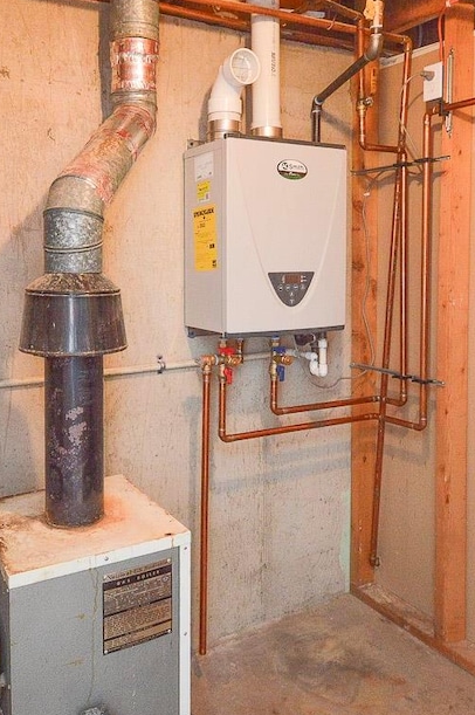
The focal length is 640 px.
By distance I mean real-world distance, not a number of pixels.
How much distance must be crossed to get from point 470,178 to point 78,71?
1372 mm

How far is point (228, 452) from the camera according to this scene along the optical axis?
7.91ft

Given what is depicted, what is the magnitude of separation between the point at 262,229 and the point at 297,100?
28.2 inches

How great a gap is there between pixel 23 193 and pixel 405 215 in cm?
137

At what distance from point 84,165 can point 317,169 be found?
0.81m

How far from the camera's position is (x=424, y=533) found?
100 inches

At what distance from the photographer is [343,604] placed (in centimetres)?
274

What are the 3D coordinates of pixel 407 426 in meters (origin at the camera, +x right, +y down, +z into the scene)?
(0.64, 0.26, 2.47)

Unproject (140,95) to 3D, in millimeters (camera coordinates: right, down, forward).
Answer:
(-288, -782, 1867)

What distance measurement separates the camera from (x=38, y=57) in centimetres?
189

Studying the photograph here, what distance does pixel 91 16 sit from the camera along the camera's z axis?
6.43 feet

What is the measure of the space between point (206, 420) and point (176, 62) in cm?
123

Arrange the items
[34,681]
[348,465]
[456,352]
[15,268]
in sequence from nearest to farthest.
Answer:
[34,681], [15,268], [456,352], [348,465]

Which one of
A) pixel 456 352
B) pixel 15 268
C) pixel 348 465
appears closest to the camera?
pixel 15 268

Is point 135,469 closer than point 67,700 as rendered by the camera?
No

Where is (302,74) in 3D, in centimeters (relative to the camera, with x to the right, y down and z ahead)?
(24, -107, 241)

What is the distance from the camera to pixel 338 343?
2635 mm

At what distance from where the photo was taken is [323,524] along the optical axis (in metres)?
2.70

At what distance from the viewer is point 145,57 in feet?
6.08

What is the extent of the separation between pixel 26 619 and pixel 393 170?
6.47 feet

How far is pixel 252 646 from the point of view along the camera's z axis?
2.45 meters

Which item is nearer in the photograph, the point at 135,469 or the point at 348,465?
the point at 135,469

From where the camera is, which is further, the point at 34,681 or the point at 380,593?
the point at 380,593
